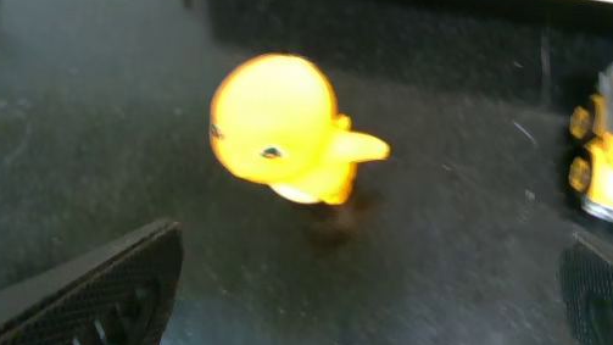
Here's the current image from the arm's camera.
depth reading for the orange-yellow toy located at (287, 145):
7.6 inches
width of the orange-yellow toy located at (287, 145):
2.5 inches
